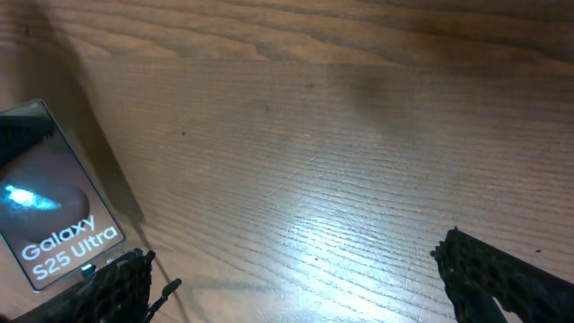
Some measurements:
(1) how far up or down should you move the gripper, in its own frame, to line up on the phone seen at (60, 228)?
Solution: Go 9.1 cm down.
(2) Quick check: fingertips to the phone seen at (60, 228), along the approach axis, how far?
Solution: It's 13.5 cm.
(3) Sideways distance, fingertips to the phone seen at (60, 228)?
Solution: From here, 20.1 cm to the left.
